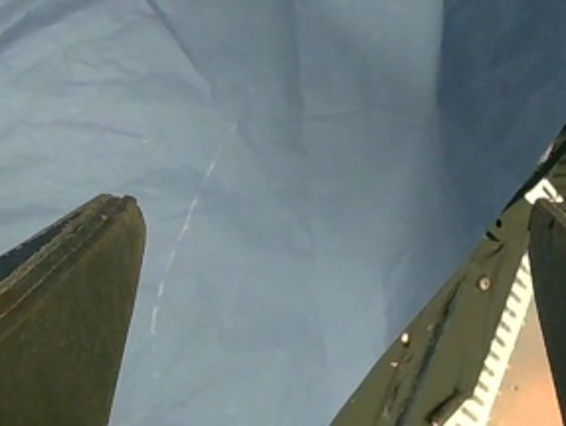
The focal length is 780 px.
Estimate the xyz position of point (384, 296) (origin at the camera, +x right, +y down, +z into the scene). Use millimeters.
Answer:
(60, 48, 463)

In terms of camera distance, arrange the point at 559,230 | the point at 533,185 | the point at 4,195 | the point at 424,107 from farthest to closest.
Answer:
the point at 533,185
the point at 424,107
the point at 4,195
the point at 559,230

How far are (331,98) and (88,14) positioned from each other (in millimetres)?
149

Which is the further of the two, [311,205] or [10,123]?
[311,205]

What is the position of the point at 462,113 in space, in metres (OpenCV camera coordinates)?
(0.111, -0.061, 0.473)

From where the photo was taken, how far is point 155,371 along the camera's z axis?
395mm

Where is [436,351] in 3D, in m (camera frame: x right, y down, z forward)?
(0.097, 0.086, 0.494)

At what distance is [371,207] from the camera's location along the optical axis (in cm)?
46.7

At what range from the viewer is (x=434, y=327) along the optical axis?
19.44 inches

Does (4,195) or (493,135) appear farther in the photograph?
(493,135)

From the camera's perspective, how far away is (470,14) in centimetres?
47.8

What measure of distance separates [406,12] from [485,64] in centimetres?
6.0

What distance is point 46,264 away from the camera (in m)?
0.108

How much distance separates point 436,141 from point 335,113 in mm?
69

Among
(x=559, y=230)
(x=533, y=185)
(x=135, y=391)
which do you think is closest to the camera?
(x=559, y=230)

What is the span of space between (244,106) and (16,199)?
0.421ft

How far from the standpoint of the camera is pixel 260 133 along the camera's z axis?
1.412 feet

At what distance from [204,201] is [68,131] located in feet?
0.257

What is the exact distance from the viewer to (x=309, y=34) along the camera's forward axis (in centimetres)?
45.0

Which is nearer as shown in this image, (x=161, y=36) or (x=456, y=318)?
(x=161, y=36)

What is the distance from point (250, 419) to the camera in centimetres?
42.2

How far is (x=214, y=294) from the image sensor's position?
41.3cm

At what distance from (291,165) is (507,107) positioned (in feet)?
0.444
